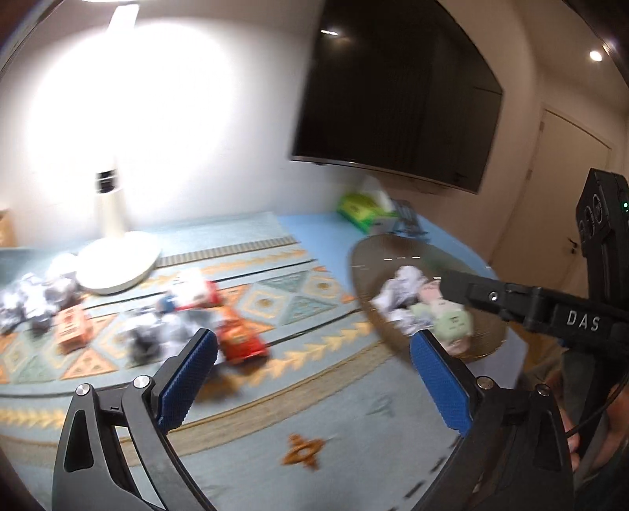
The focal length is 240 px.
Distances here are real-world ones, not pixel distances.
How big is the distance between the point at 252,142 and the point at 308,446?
1.573ft

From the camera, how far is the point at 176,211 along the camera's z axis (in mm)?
405

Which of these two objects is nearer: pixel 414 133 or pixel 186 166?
pixel 186 166

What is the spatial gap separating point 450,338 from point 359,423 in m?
0.15

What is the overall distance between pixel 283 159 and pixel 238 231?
7.08 inches

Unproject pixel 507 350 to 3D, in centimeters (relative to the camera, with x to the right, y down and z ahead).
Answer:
(34.9, 15.8, 30.5)

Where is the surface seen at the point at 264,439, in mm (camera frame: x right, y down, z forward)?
(-42, 155, 167)

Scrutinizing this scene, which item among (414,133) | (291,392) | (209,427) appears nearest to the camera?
(209,427)

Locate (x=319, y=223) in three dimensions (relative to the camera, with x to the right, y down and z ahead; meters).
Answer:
(0.017, -0.090, 0.557)

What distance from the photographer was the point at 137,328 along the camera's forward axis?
7.16 inches

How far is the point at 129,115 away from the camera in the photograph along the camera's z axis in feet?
0.84

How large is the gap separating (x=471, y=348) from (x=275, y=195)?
1.536 feet

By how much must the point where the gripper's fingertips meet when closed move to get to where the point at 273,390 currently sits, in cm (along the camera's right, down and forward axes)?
(-3.7, 9.2, 8.1)

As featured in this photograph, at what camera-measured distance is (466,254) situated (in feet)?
1.49

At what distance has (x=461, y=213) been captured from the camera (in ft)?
3.58

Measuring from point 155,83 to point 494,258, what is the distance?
2.72 metres

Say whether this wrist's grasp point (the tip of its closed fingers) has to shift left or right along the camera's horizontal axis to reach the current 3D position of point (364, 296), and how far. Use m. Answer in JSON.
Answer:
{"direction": "right", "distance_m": 0.059}

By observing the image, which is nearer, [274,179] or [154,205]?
[154,205]

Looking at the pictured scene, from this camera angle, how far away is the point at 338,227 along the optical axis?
0.56 metres

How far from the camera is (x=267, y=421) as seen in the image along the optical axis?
0.18 m

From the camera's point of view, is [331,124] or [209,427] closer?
[209,427]

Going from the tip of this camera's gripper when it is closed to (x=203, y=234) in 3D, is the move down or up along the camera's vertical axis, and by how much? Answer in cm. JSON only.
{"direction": "up", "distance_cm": 8.6}

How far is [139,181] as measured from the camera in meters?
0.33

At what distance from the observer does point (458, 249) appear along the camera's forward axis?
1.540 feet

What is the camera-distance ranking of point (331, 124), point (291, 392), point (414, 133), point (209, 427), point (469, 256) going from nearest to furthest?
point (209, 427), point (291, 392), point (331, 124), point (469, 256), point (414, 133)

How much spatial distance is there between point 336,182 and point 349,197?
55 millimetres

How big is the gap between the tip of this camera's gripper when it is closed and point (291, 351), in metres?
0.14
